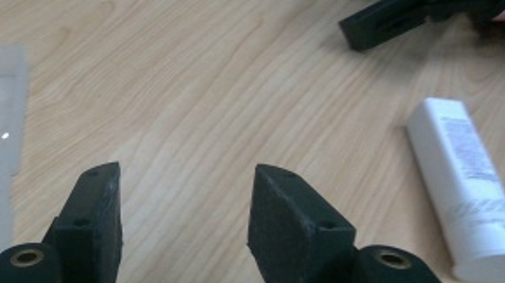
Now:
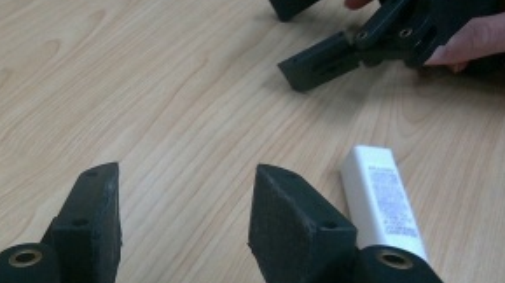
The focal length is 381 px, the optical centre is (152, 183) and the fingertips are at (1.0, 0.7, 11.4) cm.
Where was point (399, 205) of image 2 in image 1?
[476, 153]
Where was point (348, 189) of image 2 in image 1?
[416, 142]
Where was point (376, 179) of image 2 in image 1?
[450, 129]
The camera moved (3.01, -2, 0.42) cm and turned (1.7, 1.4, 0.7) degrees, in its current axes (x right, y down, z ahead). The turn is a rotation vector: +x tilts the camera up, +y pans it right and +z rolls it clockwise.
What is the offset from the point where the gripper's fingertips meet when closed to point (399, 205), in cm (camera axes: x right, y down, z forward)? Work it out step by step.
In image 1: (476, 153)
Lens distortion: small
Without the rotation = (476, 153) rotated by (-1.7, -1.4, -0.7) degrees = (459, 161)
Disparity in x = 459 - 399 = 60 px
Pixels from centre = 459 - 152 = 307 px
Depth = (focal length * move right - pixels from centre * move ahead) / disparity = (381 * 3.01 - 307 * 0.42) / 60 = (1146.81 - 128.94) / 60 = 1017.87 / 60 = 17.0 cm
Right of the camera = (x - centre x) * depth / focal length = (399 - 152) * 17.0 / 381 = 11.0 cm
Down from the camera = (y - centre y) * depth / focal length = (205 - 183) * 17.0 / 381 = 1.0 cm
Offset = (right, down, depth) - fingertips = (11.0, 1.0, 17.0) - (1.0, 0.7, 11.4) = (10.0, 0.3, 5.6) cm
Would the fingertips close on that exact spot? no
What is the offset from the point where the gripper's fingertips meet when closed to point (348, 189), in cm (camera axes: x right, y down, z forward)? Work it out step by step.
In image 1: (416, 142)
Lens distortion: small
Without the rotation = (416, 142) rotated by (-1.7, -1.4, -0.7) degrees = (401, 151)
Disparity in x = 401 - 348 = 53 px
Pixels from centre = 401 - 152 = 249 px
Depth = (focal length * move right - pixels from centre * move ahead) / disparity = (381 * 3.01 - 249 * 0.42) / 53 = (1146.81 - 104.58) / 53 = 1042.23 / 53 = 19.7 cm
Right of the camera = (x - centre x) * depth / focal length = (348 - 152) * 19.7 / 381 = 10.1 cm
Down from the camera = (y - centre y) * depth / focal length = (189 - 183) * 19.7 / 381 = 0.3 cm
Offset = (right, down, depth) - fingertips = (10.1, 0.3, 19.7) - (1.0, 0.7, 11.4) = (9.1, -0.4, 8.3) cm
Would the fingertips close on that exact spot? no
